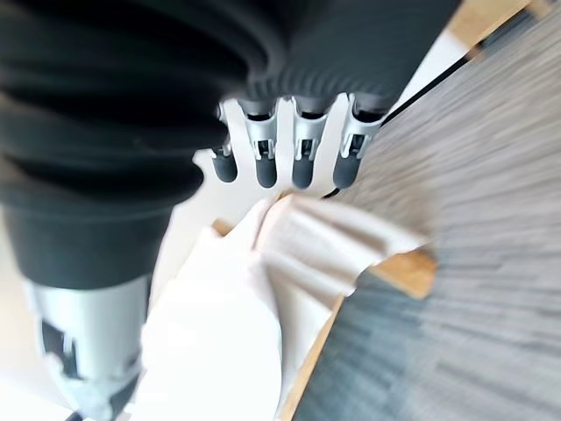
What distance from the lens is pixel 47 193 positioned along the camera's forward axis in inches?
2.23

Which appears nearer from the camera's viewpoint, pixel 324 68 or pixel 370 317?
pixel 324 68

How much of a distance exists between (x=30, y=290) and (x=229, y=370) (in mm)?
699

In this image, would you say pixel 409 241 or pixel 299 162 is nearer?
pixel 299 162

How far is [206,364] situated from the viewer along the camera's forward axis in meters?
0.696

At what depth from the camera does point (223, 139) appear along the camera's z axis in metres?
0.073

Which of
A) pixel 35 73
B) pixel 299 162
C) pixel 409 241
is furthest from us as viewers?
pixel 409 241

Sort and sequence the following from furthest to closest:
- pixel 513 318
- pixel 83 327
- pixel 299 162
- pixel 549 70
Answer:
pixel 549 70, pixel 513 318, pixel 299 162, pixel 83 327

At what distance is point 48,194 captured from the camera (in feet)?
0.186

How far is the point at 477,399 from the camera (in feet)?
2.015

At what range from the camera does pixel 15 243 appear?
0.063m

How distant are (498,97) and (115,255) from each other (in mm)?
1502

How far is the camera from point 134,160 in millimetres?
60

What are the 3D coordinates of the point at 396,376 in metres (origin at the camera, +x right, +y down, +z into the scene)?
(0.382, 0.450, 0.823)

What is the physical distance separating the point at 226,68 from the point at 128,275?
0.185 ft

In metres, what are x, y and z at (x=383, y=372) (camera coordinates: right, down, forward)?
(0.364, 0.464, 0.874)

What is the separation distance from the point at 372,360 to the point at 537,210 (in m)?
0.645

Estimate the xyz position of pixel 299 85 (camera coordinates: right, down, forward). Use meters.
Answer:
(0.009, -0.041, 0.081)

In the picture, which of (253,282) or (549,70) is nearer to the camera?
(253,282)

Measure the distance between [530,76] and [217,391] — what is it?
148.6cm

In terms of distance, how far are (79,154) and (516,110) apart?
136.3 centimetres

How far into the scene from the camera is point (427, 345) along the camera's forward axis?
79.4cm

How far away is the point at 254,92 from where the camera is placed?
0.081 metres
